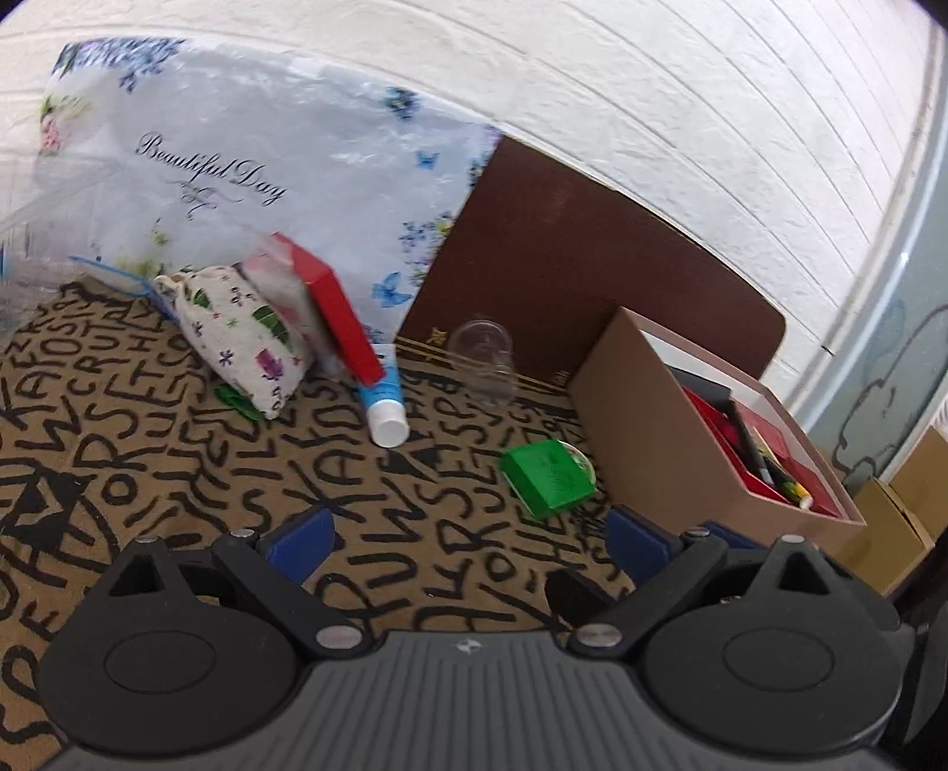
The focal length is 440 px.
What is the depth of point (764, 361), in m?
0.539
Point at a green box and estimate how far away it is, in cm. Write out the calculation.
Location: (544, 475)
Opposite edges: (526, 445), (569, 508)
Size in pixels = sqrt((569 - 526)^2 + (508 - 445)^2) = 76 px
Physical size: about 6.3 cm
Depth = focal length * physical size / size in pixels = 440 * 6.3 / 76 = 36.5 cm
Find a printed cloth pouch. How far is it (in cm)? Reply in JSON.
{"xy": [244, 341], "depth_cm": 28.5}
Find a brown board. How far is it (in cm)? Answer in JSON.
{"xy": [544, 250], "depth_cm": 41.3}
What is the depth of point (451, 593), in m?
0.246
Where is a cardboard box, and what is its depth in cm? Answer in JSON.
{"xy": [659, 461], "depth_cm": 33.0}
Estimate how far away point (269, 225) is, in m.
0.354
